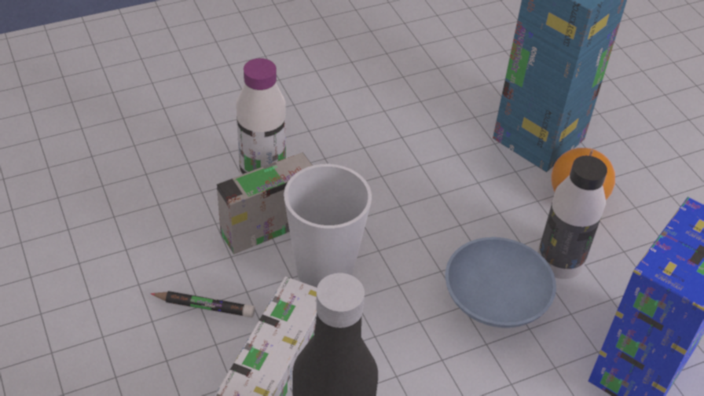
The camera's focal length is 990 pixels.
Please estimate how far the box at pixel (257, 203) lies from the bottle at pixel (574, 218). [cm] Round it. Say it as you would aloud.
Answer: Twenty-eight centimetres.
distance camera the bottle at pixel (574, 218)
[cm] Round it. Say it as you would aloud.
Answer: Eighty-seven centimetres.
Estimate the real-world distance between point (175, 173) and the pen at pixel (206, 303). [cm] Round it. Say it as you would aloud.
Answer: Eighteen centimetres.
